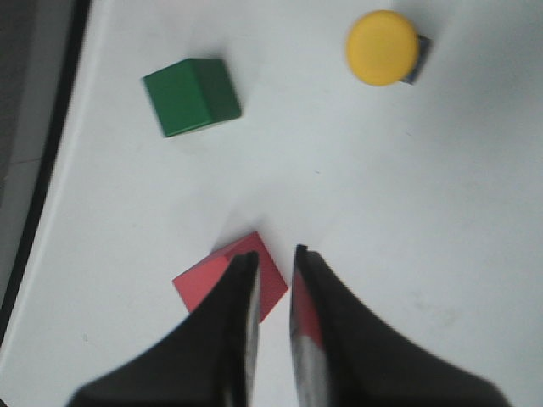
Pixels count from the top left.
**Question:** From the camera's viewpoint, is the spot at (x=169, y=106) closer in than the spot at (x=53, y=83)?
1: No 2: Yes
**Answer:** 2: Yes

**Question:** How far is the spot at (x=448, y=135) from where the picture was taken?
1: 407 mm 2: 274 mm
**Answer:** 2: 274 mm

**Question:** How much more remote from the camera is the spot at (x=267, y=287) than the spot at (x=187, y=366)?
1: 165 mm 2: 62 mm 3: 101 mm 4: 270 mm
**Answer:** 4: 270 mm

